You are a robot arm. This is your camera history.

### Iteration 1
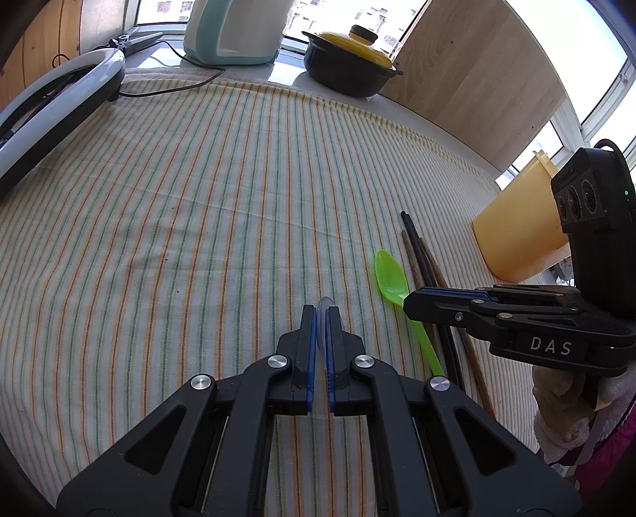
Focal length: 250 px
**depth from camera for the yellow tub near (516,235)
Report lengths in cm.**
around 20.6 cm

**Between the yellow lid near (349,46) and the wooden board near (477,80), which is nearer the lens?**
the yellow lid

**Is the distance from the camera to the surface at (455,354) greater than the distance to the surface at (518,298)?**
yes

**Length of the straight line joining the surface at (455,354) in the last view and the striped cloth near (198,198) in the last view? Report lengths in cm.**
around 21.7 cm


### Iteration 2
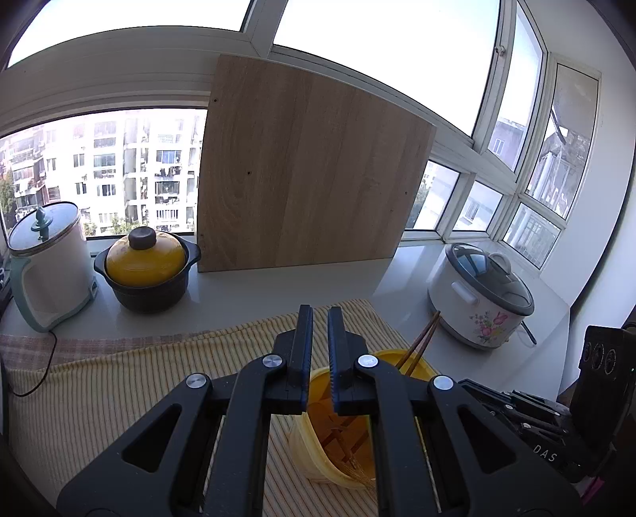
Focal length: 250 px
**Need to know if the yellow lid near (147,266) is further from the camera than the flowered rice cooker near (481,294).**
no

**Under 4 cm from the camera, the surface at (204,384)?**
no

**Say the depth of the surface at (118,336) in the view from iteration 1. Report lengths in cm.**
around 8.5 cm


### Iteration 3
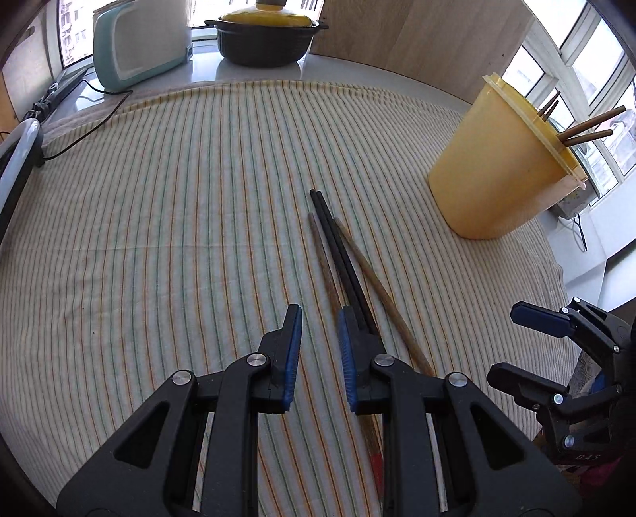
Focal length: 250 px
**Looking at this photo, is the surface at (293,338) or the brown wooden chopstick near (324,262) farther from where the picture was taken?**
the brown wooden chopstick near (324,262)


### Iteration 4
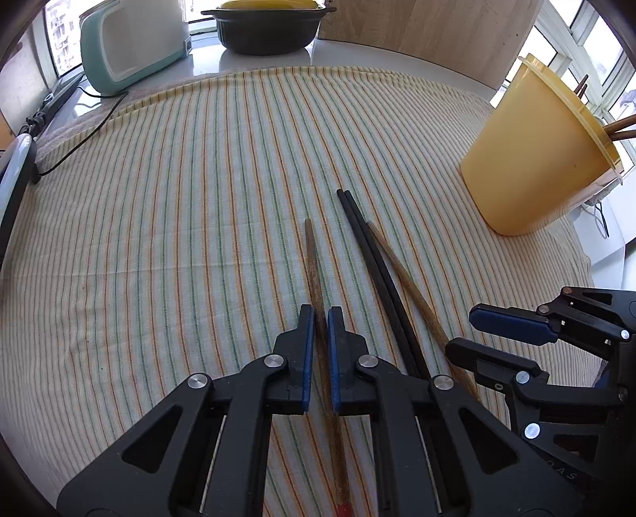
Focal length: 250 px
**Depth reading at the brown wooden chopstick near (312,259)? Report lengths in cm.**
around 14.0 cm

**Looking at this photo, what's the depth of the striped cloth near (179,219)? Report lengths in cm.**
around 13.6 cm

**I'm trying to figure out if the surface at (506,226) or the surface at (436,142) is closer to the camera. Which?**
the surface at (506,226)

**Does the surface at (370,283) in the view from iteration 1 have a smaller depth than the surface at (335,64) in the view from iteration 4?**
yes

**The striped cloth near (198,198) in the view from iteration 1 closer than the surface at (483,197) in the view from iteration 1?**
yes

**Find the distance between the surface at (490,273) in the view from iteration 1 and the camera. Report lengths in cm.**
around 24.5 cm

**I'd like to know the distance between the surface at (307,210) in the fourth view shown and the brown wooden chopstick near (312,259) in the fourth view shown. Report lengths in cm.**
around 3.4 cm

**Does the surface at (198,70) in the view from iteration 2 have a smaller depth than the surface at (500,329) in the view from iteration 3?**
no

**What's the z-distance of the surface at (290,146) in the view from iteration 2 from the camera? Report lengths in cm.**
around 41.7 cm

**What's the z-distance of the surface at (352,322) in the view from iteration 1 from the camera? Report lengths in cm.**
around 14.4 cm

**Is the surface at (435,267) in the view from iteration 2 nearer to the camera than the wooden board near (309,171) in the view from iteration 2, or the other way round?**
the wooden board near (309,171) in the view from iteration 2

